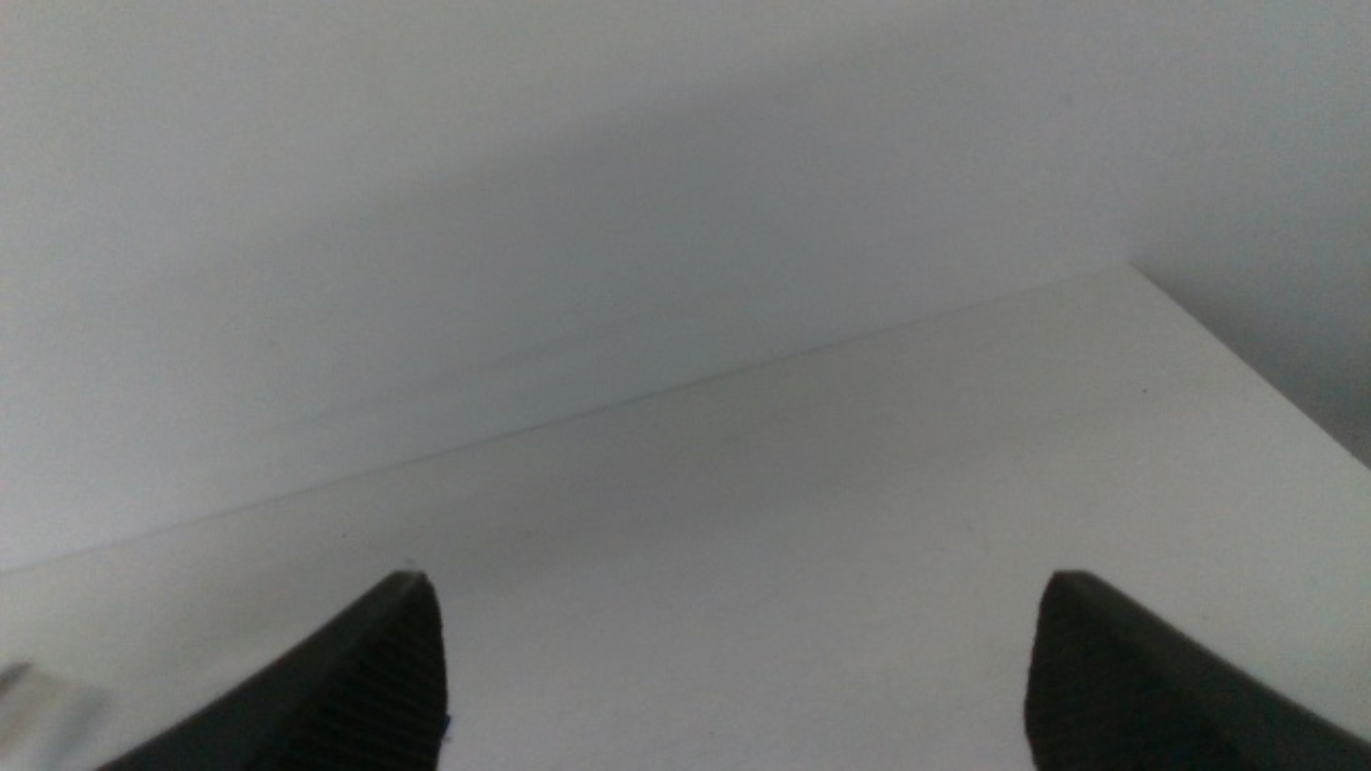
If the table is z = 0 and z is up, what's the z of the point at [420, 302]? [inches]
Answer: 4.5
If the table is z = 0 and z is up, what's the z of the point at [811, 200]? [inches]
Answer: 4.1
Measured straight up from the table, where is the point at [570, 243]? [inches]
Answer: 4.9
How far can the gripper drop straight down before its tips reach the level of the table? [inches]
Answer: 7.6
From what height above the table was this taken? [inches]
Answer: 10.7
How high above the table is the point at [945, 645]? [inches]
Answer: 0.0
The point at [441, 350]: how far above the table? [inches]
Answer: 3.0
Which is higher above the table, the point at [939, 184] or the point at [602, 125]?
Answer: point at [602, 125]
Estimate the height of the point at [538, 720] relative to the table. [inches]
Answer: 0.0
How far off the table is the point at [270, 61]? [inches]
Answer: 11.0
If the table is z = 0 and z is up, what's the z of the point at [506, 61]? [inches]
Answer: 9.4
